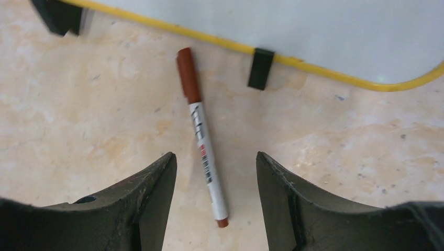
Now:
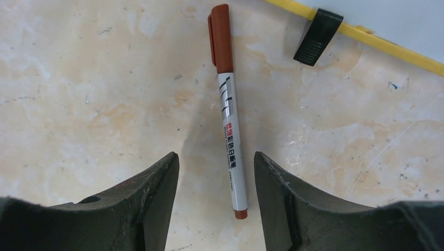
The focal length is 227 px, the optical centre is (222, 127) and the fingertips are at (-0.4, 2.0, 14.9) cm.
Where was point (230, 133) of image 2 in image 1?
[204, 153]
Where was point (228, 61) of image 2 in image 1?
[196, 93]
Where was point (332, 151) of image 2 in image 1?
[295, 160]
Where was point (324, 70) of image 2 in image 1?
[278, 91]
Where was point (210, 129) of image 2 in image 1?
[188, 151]
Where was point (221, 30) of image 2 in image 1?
[187, 68]
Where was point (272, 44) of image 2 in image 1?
[231, 75]
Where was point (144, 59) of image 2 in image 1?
[128, 98]
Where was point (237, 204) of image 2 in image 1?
[218, 214]
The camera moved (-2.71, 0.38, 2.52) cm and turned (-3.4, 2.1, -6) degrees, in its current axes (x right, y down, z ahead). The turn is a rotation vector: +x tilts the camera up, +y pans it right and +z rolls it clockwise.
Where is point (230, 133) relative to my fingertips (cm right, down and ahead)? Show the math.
Same point in image 1: (204, 153)
Lens distortion: small
With the camera's turn undone = (204, 153) rotated by (3.4, -2.1, 6) degrees = (194, 137)
Disparity in x = 194 - 230 = -36 px
Pixels from centre = 194 - 222 = -28 px
Depth = (focal length * move right - pixels from centre * move ahead) / disparity = (227 * (-2.71) - (-28) * 2.52) / (-36) = (-615.17 - (-70.56)) / (-36) = -544.61 / (-36) = 15.1 cm
Right of the camera = (x - centre x) * depth / focal length = (230 - 222) * 15.1 / 227 = 0.5 cm
Down from the camera = (y - centre y) * depth / focal length = (133 - 127) * 15.1 / 227 = 0.4 cm
From the fingertips = (right, down, depth) - fingertips = (0.5, 0.4, 15.1) - (-0.4, 2.0, 14.9) = (0.9, -1.6, 0.2) cm
Between the fingers? maybe
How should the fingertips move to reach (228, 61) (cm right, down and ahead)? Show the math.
Same point in image 1: (196, 93)
Lens distortion: small
With the camera's turn undone = (196, 93) rotated by (3.4, -2.1, 6) degrees = (192, 76)
Disparity in x = 192 - 228 = -36 px
Pixels from centre = 192 - 222 = -30 px
Depth = (focal length * move right - pixels from centre * move ahead) / disparity = (227 * (-2.71) - (-30) * 2.52) / (-36) = (-615.17 - (-75.6)) / (-36) = -539.57 / (-36) = 15.0 cm
Right of the camera = (x - centre x) * depth / focal length = (228 - 222) * 15.0 / 227 = 0.4 cm
Down from the camera = (y - centre y) * depth / focal length = (61 - 127) * 15.0 / 227 = -4.4 cm
From the fingertips = (right, down, depth) - fingertips = (0.4, -4.4, 15.0) - (-0.4, 2.0, 14.9) = (0.8, -6.4, 0.1) cm
Between the fingers? no
